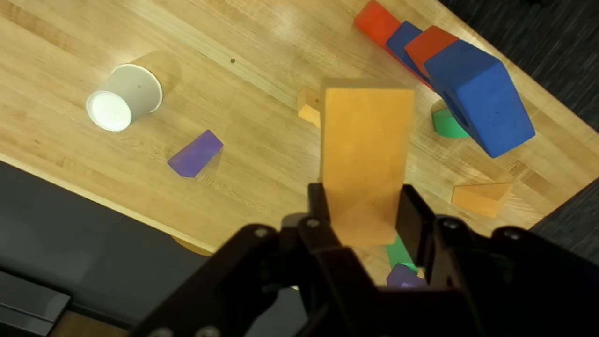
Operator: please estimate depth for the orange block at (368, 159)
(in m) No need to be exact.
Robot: 0.16 m
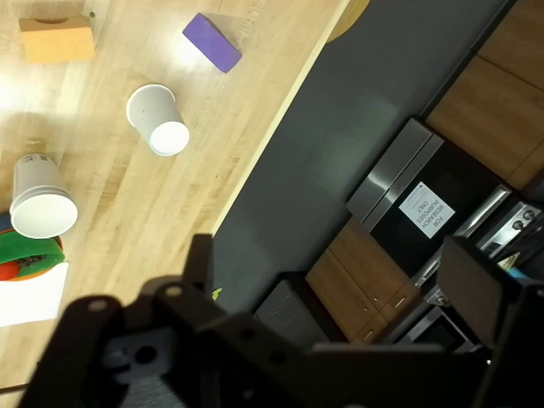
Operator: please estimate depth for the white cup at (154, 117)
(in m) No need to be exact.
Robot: 0.57 m
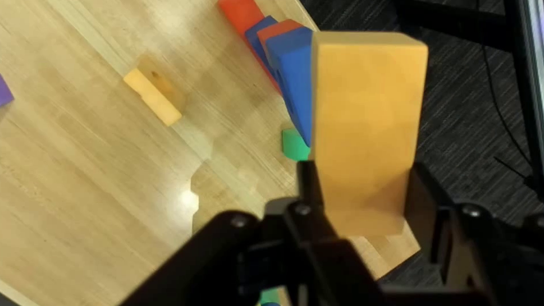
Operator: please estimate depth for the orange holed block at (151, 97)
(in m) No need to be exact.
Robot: 0.48 m
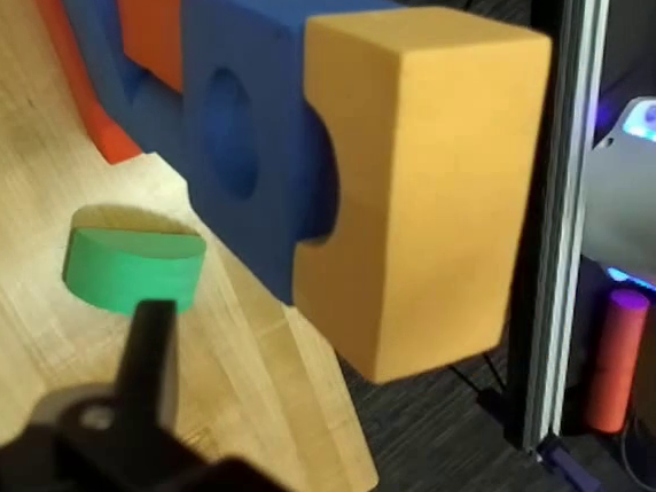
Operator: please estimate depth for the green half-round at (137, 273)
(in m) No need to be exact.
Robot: 0.46 m
